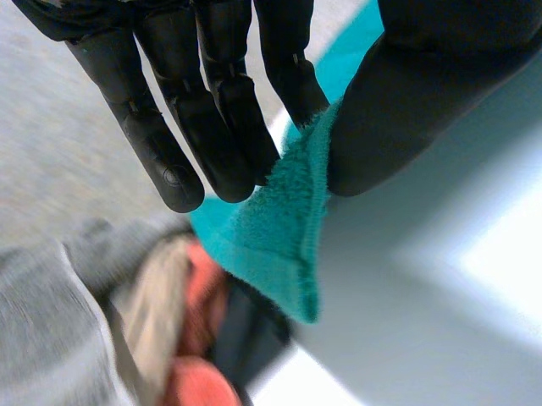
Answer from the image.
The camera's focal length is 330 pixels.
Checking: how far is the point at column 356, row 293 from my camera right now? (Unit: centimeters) 22.7
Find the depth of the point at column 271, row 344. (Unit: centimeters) 23.9
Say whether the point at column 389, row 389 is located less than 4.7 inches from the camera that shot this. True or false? False
